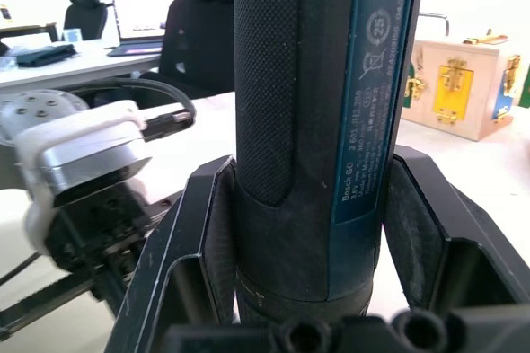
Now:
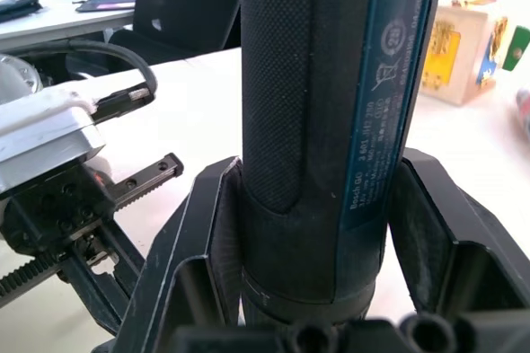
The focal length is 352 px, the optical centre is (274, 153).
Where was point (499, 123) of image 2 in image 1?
[517, 157]
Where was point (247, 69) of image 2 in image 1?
on the gripper
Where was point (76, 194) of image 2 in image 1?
[114, 210]
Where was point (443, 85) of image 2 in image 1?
[458, 120]
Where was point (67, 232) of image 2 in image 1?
[107, 243]
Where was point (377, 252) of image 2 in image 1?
on the gripper
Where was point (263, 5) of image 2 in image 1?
on the gripper
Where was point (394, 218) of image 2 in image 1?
on the gripper
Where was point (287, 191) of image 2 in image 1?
moved
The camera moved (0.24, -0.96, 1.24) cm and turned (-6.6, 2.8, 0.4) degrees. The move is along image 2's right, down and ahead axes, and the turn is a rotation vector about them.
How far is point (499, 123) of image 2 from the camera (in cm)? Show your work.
Match in image 1: (517, 157)
Lens distortion: small
Without the rotation = (517, 157) rotated by (6.6, -2.8, -0.4) degrees = (494, 115)
Parallax in y = 115 − 123 = -8 px, too small to triangulate
Estimated depth ≈ 40.7 cm
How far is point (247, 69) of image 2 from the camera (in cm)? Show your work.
Match in image 1: it moves with the camera, so can't triangulate
Estimated depth ≈ 7.0 cm
